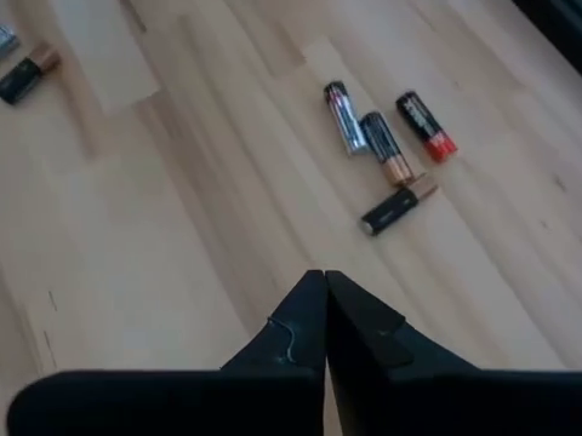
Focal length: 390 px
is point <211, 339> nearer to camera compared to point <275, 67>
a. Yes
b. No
a
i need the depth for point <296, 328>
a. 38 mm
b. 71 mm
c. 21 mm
b
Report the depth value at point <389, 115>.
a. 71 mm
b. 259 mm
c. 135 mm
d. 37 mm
b
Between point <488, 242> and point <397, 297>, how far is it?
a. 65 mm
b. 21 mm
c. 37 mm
a
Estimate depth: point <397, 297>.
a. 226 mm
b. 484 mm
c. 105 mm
a
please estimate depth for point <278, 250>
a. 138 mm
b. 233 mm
b
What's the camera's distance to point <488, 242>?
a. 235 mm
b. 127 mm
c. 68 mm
a
